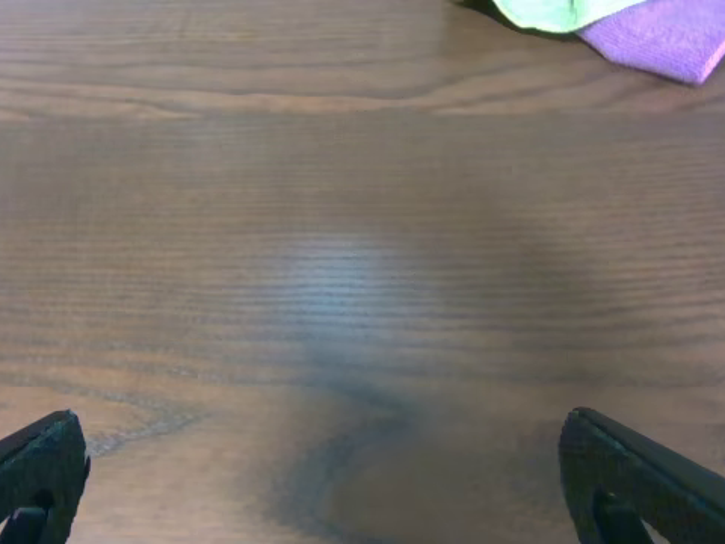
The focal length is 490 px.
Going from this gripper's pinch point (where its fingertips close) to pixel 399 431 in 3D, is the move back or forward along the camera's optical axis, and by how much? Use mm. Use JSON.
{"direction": "forward", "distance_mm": 102}

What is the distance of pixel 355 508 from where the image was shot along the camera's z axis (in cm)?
18.1

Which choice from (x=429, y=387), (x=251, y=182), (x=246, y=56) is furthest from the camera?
(x=246, y=56)

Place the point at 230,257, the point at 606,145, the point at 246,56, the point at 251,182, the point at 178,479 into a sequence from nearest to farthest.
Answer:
the point at 178,479
the point at 230,257
the point at 251,182
the point at 606,145
the point at 246,56

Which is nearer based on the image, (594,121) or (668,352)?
(668,352)

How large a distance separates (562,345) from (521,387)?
28 millimetres

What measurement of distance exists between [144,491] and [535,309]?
181 millimetres

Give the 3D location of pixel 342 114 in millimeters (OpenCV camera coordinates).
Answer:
(-13, -94, 292)

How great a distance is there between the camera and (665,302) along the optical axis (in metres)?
0.23

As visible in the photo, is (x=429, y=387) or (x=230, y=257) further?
(x=230, y=257)

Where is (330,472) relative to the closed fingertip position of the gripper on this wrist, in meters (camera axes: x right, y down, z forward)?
(-0.003, 0.042, 0.093)

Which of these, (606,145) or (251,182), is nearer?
(251,182)

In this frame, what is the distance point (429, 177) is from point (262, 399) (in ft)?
0.48

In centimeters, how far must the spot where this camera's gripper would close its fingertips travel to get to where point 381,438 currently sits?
10.7

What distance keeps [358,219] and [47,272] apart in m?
0.16

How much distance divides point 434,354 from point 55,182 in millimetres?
225

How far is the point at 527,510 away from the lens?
0.18 metres

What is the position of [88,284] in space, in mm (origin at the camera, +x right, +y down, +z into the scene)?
(-133, 6, 225)

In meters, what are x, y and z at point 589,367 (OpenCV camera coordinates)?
(0.094, 0.040, 0.214)

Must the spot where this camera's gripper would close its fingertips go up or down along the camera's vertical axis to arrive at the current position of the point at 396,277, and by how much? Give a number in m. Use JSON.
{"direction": "up", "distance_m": 0.032}

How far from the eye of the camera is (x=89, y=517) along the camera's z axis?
0.570 ft

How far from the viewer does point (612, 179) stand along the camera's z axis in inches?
10.64

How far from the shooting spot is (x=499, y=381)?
210mm

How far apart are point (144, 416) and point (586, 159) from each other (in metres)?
0.26

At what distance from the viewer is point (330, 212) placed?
253 millimetres

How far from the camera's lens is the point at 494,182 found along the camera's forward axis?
267 millimetres

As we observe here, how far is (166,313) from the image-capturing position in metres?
0.22
